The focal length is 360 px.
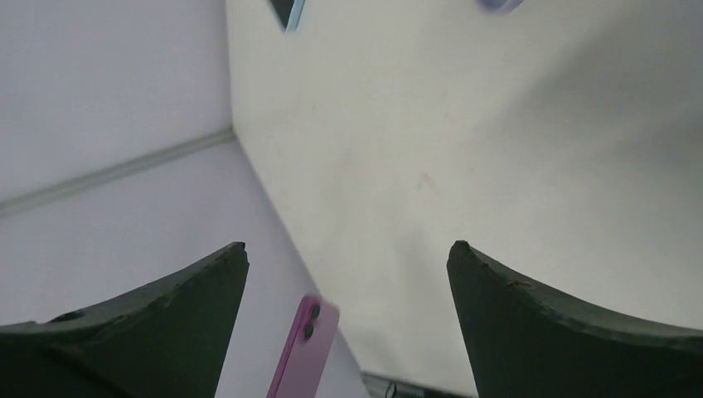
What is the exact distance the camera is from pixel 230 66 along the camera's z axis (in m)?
0.772

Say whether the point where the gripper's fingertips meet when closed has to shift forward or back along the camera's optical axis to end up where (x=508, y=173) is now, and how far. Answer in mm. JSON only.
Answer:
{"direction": "forward", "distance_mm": 98}

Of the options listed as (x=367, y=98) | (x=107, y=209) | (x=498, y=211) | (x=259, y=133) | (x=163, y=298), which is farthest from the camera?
(x=107, y=209)

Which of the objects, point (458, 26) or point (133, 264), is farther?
point (133, 264)

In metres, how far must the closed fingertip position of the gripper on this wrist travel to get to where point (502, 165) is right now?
0.152

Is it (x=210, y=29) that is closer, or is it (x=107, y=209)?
(x=210, y=29)

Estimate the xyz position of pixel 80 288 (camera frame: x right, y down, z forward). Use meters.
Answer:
(-0.587, 0.186, 0.767)

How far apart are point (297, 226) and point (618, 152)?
0.695 metres

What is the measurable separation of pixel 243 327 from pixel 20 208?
550mm

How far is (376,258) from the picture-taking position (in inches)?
19.77

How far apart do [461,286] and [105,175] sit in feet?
3.131

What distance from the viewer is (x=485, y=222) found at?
0.286 meters

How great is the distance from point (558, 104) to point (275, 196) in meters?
0.746

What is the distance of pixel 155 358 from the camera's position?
3.05 inches

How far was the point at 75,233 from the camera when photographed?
2.620 ft

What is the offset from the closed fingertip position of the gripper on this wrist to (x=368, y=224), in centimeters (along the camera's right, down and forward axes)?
(2.3, 1.1, 32.9)

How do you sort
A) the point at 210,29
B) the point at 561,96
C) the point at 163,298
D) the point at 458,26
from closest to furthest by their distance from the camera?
the point at 163,298, the point at 561,96, the point at 458,26, the point at 210,29

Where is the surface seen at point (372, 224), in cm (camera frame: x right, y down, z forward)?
(2.7, 2.8, 46.8)

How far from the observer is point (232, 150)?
0.978m

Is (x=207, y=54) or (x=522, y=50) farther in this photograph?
(x=207, y=54)

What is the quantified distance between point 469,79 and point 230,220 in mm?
781

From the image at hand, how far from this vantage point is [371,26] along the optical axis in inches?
12.17

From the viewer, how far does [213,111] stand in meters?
0.891

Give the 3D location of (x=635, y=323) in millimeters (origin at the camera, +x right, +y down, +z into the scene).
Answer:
(51, 22, 64)

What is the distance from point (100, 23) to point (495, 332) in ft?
2.331

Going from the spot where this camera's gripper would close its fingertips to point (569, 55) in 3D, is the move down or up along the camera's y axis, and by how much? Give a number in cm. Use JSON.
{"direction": "up", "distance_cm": 9.4}

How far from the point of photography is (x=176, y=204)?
0.883 metres
